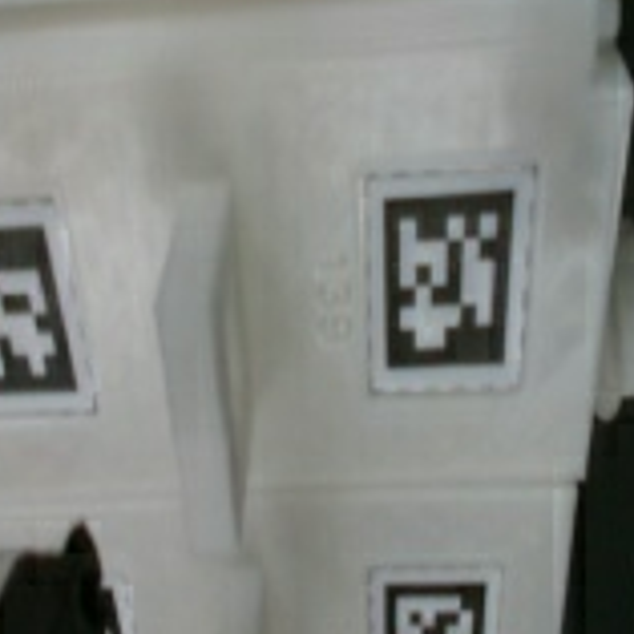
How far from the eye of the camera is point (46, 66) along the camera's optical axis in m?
0.09

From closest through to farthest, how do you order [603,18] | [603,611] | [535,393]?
[603,18] < [535,393] < [603,611]

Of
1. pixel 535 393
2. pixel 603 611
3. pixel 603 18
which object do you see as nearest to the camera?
pixel 603 18

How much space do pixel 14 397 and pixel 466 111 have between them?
0.267 ft

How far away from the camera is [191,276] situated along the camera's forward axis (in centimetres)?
8.6

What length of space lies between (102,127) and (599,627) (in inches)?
7.60

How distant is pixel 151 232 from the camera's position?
10.1 centimetres

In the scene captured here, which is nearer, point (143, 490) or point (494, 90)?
point (494, 90)

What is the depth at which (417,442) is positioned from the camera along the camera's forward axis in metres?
0.11

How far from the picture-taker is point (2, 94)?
0.305 feet

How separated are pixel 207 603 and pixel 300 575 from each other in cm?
1.9

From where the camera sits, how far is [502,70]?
8.9cm

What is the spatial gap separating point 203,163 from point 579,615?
17.4cm

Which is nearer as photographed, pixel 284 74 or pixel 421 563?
pixel 284 74

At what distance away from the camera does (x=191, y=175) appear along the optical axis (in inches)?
3.80

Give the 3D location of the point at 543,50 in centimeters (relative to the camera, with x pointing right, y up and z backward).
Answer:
(3.2, 2.1, -8.8)

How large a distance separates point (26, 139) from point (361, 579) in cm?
7.5

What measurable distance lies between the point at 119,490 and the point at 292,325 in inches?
1.56

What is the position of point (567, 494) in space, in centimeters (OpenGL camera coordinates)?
(4.6, -1.8, -11.7)

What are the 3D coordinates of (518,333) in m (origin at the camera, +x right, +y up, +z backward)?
(0.033, -0.001, -0.105)

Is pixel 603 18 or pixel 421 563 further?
pixel 421 563

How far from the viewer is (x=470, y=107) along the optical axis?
0.09 meters

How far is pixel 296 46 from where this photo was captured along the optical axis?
89mm
